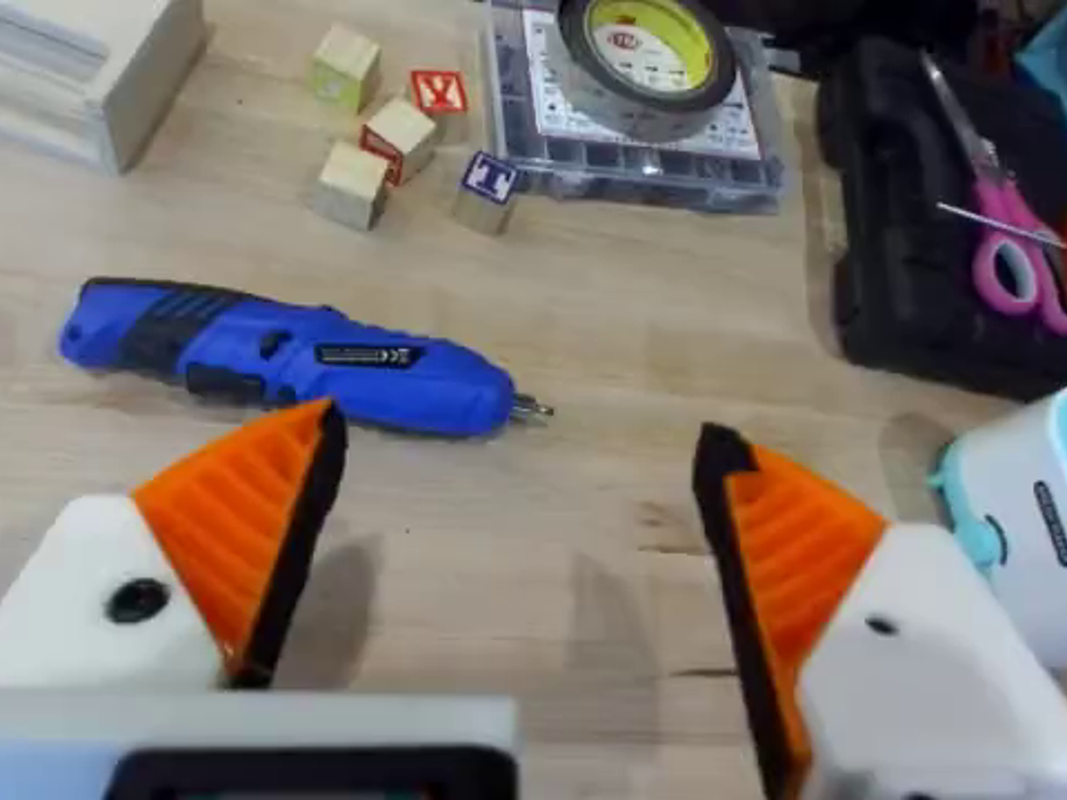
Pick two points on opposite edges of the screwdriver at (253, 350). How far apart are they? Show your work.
Physical span ≈ 22.0 cm
Endpoints: (68, 318), (533, 399)
Span in the image = √((533 - 68)² + (399 - 318)²) = 472 px
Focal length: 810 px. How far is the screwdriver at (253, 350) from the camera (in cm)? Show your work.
Distance from the camera = focal length × physical span / span in the image = 810 × 22.0 / 472 = 37.8 cm
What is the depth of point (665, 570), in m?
0.416
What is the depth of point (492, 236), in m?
0.468
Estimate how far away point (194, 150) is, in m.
0.440
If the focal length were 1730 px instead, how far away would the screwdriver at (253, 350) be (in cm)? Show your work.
Distance from the camera = focal length × physical span / span in the image = 1730 × 22.0 / 472 = 80.6 cm
